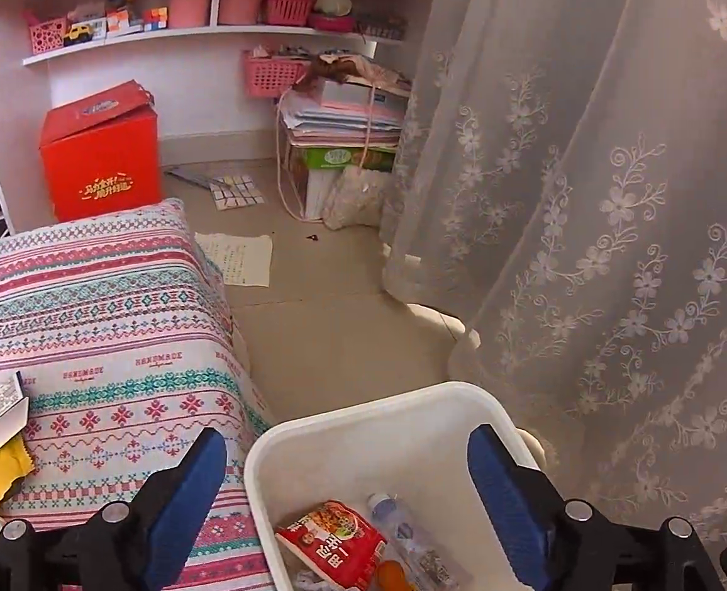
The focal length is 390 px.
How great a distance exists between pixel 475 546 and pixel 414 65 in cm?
97.6

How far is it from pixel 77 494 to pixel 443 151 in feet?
1.968

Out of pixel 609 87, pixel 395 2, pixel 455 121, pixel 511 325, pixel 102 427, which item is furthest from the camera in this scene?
pixel 395 2

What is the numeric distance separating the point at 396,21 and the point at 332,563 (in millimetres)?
1114

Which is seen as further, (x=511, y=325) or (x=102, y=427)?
(x=511, y=325)

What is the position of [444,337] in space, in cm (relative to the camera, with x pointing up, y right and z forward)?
(-8.0, 15.6, 73.5)

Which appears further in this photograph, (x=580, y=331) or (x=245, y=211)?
(x=245, y=211)

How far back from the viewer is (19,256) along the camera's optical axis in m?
0.318

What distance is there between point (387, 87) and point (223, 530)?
2.692ft

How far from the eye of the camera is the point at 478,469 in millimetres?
100

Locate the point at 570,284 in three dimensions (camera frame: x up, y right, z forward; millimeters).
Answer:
(16, 229, 386)

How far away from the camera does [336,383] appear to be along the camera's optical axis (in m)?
0.618

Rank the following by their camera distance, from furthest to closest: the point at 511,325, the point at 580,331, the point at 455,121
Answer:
the point at 455,121 > the point at 511,325 > the point at 580,331

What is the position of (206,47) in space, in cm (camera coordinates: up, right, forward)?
(70.0, -41.9, 85.1)

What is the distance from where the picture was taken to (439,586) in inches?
12.52

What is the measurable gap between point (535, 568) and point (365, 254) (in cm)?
82.4

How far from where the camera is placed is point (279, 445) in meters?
0.259

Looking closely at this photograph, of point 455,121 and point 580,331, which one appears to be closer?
point 580,331

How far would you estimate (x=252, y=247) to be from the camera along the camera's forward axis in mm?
824

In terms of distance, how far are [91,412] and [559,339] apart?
49.0cm

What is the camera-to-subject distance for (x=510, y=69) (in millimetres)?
438

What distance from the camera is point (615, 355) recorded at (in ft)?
1.325

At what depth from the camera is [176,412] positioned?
252 mm
